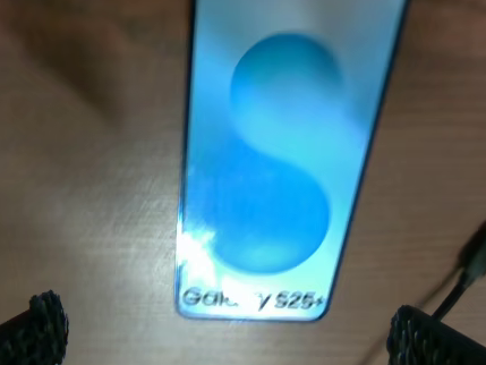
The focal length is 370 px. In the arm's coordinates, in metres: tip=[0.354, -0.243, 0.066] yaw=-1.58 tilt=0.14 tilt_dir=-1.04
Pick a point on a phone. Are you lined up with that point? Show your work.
Phone: pixel (293, 50)
Going straight down, the gripper lands at: (205, 218)
Gap right in the image ~ 0.032 m
Gap up in the image ~ 0.067 m
Image right, in the arm's axes = (cos(yaw), sin(yaw)) = (cos(-1.58), sin(-1.58)) = (-0.009, -1.000)
Image up, in the arm's axes = (-sin(yaw), cos(yaw)) = (1.000, -0.009)
Move = gap right * image right + gap up * image up = 0.032 * (-0.009, -1.000) + 0.067 * (1.000, -0.009) = (0.067, -0.033) m
Target = tip + move = (0.354, -0.243) + (0.067, -0.033) = (0.421, -0.276) m
Distance to move = sqrt(0.067**2 + (-0.033)**2) = 0.075 m
Lined up (within 0.02 m)? 0.075 >= 0.02, so no
